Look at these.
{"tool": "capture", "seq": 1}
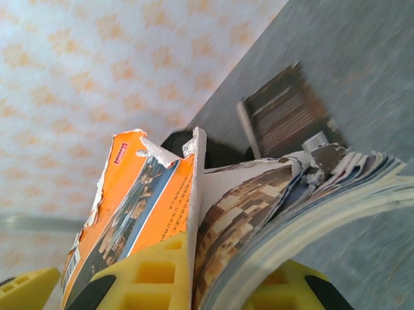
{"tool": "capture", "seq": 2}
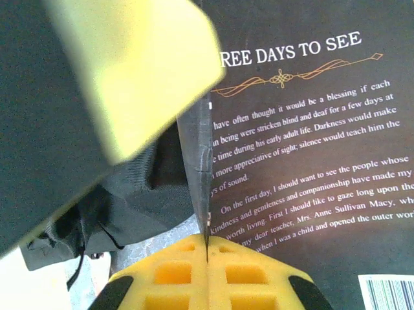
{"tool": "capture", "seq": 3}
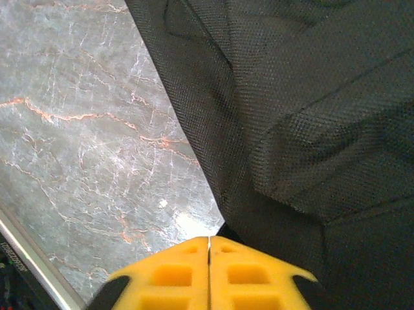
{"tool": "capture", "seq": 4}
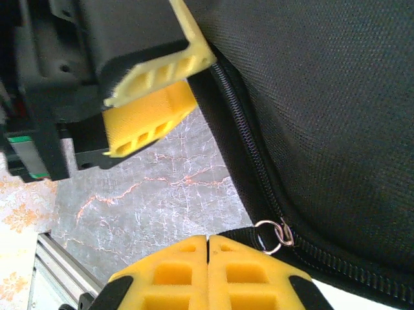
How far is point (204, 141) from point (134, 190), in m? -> About 0.13 m.
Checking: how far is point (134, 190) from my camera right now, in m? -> About 0.34 m.
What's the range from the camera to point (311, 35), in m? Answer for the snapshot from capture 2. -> About 0.12 m.
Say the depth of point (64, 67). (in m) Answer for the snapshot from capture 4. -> About 0.08 m.
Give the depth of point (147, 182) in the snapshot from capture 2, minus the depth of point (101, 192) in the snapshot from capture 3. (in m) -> -0.06 m.
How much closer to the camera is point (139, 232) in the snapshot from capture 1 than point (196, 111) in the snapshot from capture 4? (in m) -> 0.13 m.
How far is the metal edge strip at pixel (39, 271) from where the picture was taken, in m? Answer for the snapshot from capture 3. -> About 0.28 m.
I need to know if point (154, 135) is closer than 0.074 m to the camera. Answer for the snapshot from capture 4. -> Nope.
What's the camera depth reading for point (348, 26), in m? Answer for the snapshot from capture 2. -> About 0.12 m.
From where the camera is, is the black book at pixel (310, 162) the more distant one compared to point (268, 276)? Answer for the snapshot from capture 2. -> Yep.
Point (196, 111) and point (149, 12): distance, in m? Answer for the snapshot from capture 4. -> About 0.18 m.
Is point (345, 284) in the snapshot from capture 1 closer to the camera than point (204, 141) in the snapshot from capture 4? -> Nope.
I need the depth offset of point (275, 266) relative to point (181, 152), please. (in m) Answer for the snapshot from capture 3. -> About -0.16 m.
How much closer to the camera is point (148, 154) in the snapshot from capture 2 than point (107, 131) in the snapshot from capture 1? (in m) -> 0.48 m.
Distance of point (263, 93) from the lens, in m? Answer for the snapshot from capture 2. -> About 0.13 m.
